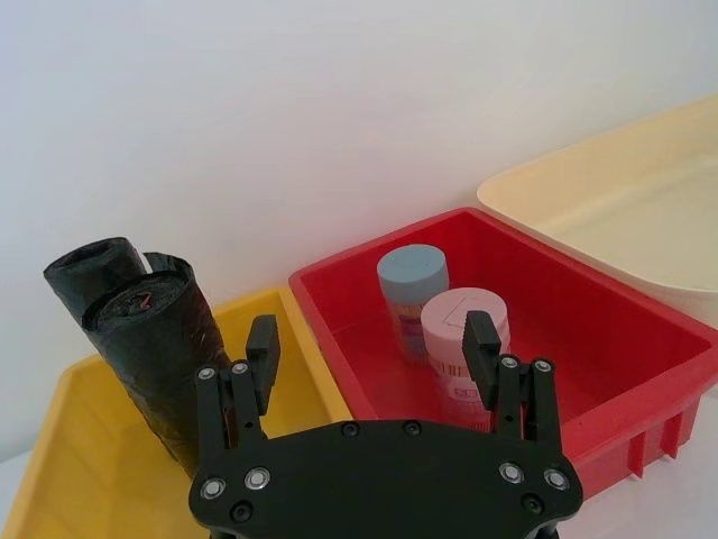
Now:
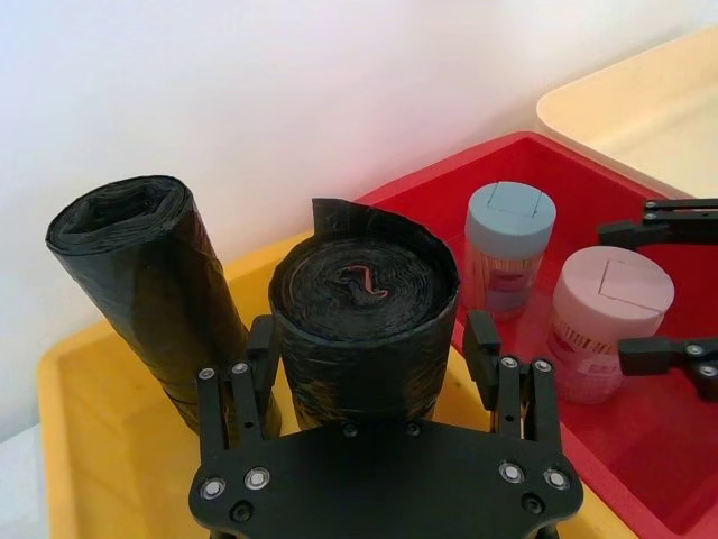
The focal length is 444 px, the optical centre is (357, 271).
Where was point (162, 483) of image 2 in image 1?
[131, 475]
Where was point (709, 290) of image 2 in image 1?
[602, 332]
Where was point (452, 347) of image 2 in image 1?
[327, 365]
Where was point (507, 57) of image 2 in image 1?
[451, 151]
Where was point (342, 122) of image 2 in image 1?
[301, 208]
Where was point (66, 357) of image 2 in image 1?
[80, 371]
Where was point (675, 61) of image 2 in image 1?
[640, 140]
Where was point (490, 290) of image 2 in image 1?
[405, 334]
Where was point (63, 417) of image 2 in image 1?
[64, 405]
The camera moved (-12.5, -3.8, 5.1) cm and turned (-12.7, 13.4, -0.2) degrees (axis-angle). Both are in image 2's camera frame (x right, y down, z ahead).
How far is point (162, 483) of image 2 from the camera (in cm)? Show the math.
Same point in image 1: (131, 475)
Lens distortion: small
Without the rotation = (131, 475) rotated by (12.7, -13.4, 0.2) degrees = (5, 386)
Disparity in x = 5 - 162 = -157 px
Pixels from centre = 5 - 357 = -352 px
Depth = (focal length * move right - pixels from centre * move ahead) / disparity = (444 * (-12.5) - (-352) * 5.1) / (-157) = (-5550 - (-1795.2)) / (-157) = -3754.8 / (-157) = 23.9 cm
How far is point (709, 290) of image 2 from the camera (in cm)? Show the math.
Same point in image 1: (602, 332)
Lens distortion: small
Without the rotation = (602, 332) rotated by (12.7, -13.4, 0.2) degrees = (479, 232)
Disparity in x = 479 - 709 = -230 px
Pixels from centre = 479 - 357 = 122 px
Depth = (focal length * move right - pixels from centre * move ahead) / disparity = (444 * (-12.5) - 122 * 5.1) / (-230) = (-5550 - 622.2) / (-230) = -6172.2 / (-230) = 26.8 cm
